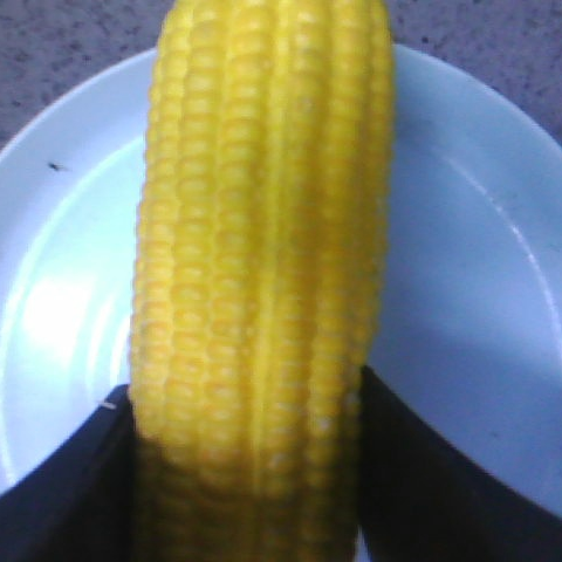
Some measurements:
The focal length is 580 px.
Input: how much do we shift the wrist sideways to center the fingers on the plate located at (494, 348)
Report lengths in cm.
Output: It's 6.5 cm to the right.
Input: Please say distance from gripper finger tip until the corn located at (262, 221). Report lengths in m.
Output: 0.045 m from the fingertips.
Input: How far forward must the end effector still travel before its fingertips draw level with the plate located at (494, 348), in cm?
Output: Approximately 4.0 cm.
